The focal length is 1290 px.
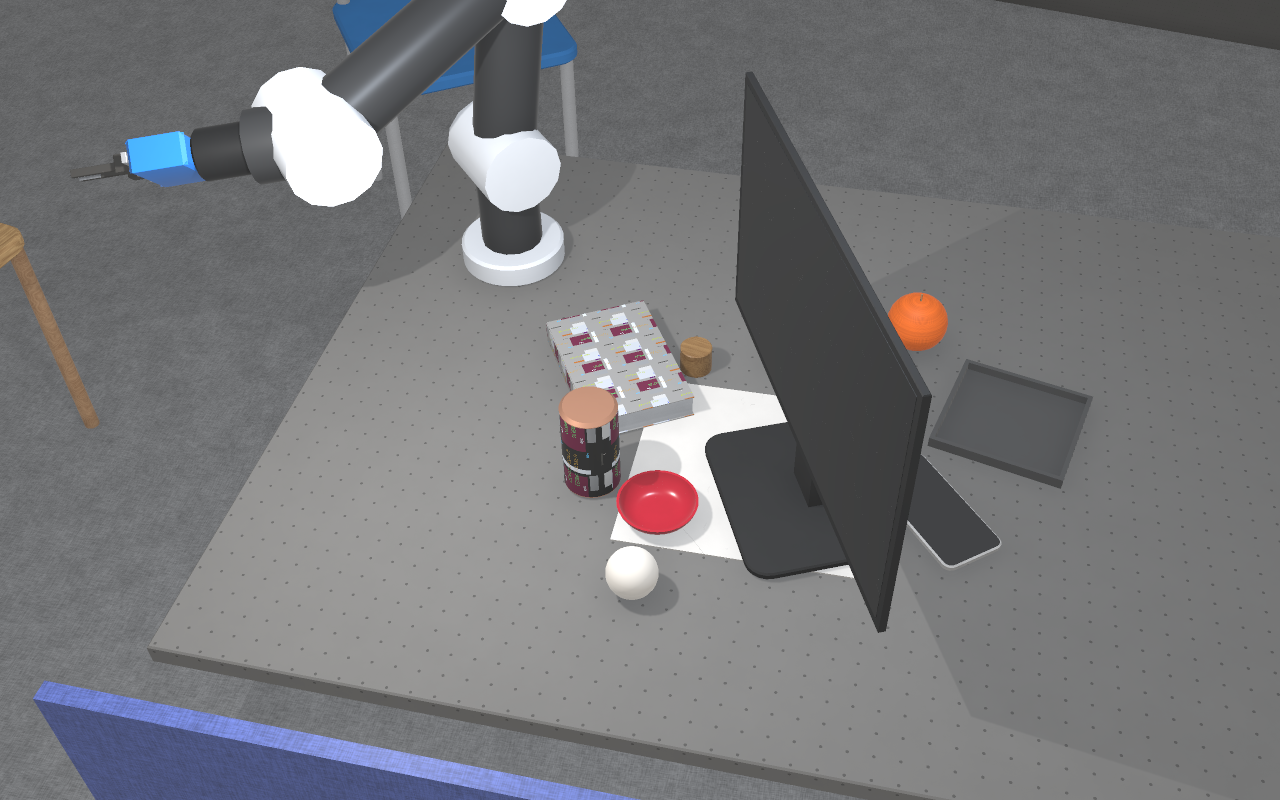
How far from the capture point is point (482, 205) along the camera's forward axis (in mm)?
1724

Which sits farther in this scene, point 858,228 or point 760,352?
point 858,228

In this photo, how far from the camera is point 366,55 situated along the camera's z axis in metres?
1.41

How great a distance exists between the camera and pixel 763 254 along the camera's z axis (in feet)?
4.69

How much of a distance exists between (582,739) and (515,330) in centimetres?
60.9

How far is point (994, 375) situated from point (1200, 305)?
1.083 ft

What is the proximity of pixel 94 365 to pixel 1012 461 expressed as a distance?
1.96 metres

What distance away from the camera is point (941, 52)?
3.52 meters

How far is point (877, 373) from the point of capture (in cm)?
111.8

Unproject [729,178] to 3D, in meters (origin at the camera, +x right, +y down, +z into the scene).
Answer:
(0.135, -0.333, 1.943)

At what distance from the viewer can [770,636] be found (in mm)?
1347

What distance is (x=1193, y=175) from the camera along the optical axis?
3.09m

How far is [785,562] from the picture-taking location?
140.1 cm

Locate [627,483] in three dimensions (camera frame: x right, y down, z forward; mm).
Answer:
(-14, 95, 1470)

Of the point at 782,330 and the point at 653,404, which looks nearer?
the point at 782,330

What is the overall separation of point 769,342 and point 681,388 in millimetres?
150

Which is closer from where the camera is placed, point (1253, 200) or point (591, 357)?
point (591, 357)
